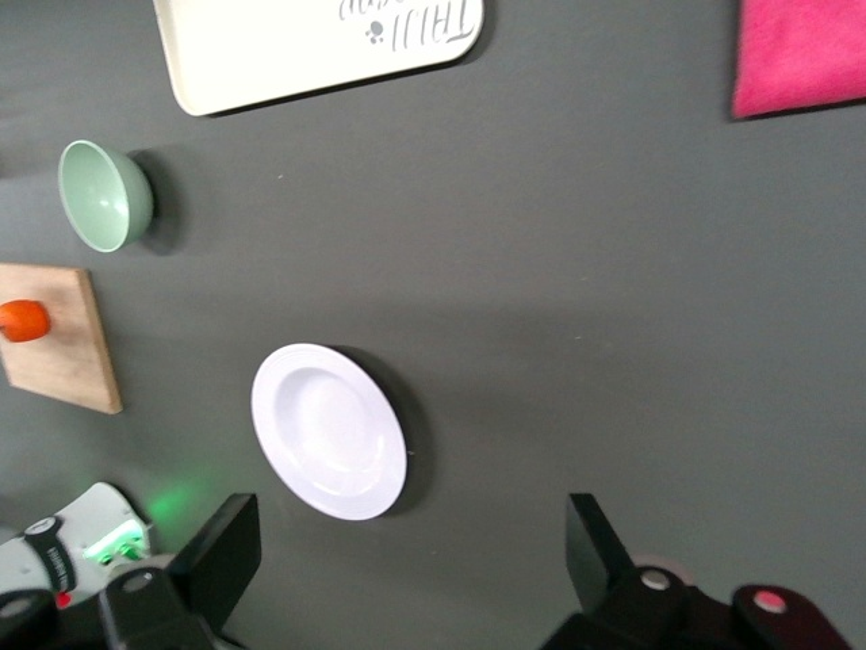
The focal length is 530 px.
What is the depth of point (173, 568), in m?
0.116
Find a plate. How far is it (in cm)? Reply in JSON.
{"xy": [329, 432], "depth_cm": 62.4}
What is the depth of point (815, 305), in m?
0.370
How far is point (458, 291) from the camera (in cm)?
50.0
